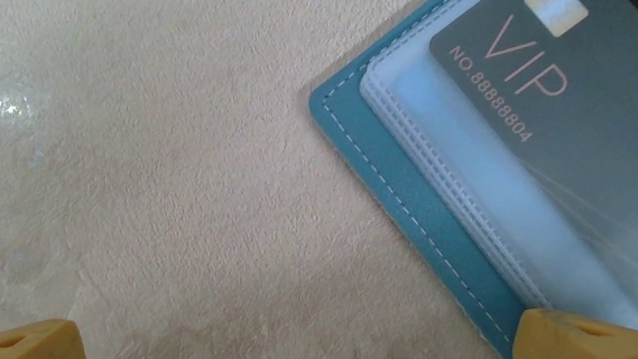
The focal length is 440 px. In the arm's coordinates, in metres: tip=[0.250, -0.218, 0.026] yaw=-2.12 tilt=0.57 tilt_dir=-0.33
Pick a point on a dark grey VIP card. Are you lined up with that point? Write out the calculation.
Dark grey VIP card: at (549, 56)
Going straight down, the gripper lands at: (300, 321)
Gap right in the picture ≈ 0.055 m
Gap up in the picture ≈ 0.060 m
Picture right, in the arm's axes = (cos(yaw), sin(yaw)) = (cos(-2.12), sin(-2.12)) = (-0.522, -0.853)
Picture up, in the arm's axes = (-sin(yaw), cos(yaw)) = (0.853, -0.522)
Move = gap right × picture right + gap up × picture up = 0.055 × (-0.522, -0.853) + 0.060 × (0.853, -0.522) = (0.022, -0.078) m
Goal = tip + move = (0.250, -0.218) + (0.022, -0.078) = (0.272, -0.296) m
Length of the move = √(0.022² + (-0.078)²) = 0.081 m
Lined up (within 0.02 m)? 0.081 ≥ 0.02, so no
